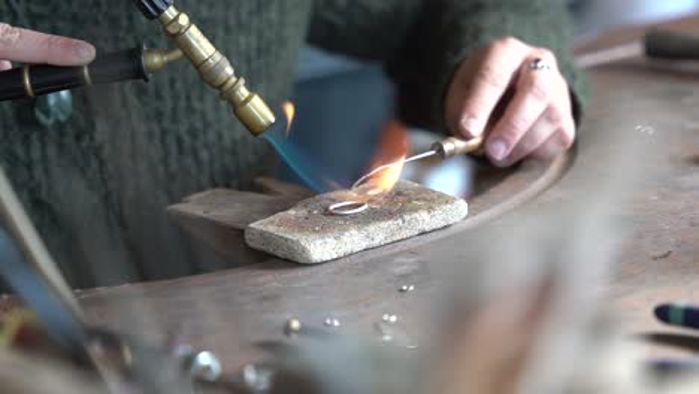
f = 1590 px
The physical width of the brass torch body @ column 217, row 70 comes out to 0.017 meters.
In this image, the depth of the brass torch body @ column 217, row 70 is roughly 0.875 meters.
